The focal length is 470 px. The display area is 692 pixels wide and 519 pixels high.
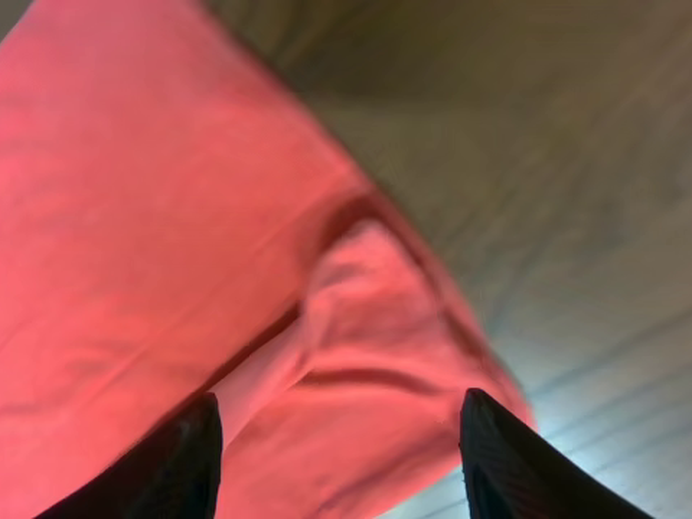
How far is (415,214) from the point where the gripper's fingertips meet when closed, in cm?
16.2

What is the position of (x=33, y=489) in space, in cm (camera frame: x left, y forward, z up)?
(20.0, 29.4, -14.8)

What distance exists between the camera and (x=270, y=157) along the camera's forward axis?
0.250m

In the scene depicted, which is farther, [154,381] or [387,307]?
[154,381]

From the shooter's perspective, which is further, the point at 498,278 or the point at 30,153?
the point at 30,153

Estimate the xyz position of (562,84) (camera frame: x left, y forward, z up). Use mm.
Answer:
(-104, 224, 84)

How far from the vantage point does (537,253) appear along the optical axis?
0.234 meters

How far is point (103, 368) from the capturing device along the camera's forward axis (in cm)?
27.7

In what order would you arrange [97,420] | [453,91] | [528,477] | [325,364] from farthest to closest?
[97,420] → [325,364] → [453,91] → [528,477]

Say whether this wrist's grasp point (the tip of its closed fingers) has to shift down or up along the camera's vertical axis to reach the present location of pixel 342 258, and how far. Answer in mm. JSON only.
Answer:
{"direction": "up", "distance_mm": 35}

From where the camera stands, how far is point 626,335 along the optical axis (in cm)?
23.1

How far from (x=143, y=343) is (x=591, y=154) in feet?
0.857

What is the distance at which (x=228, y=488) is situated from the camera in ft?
0.898

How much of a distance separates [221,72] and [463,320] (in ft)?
0.601

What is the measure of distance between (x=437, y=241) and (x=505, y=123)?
6.6 cm

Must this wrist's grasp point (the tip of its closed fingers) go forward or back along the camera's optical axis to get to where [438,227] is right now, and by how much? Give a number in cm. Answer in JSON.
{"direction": "forward", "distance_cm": 14.5}

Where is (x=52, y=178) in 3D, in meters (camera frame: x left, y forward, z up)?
(0.172, 0.269, 0.048)

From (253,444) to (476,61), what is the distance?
0.783 ft

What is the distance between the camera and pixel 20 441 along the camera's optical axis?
292 millimetres

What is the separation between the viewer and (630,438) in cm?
23.6

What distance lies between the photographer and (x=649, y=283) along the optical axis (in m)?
0.227

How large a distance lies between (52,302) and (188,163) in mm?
121

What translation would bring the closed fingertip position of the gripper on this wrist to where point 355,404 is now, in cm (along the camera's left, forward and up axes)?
(-0.7, 16.2, -4.5)

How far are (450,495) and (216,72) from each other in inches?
10.25

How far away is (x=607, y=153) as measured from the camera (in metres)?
0.224

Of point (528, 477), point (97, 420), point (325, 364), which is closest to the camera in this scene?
point (528, 477)

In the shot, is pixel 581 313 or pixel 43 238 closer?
pixel 581 313
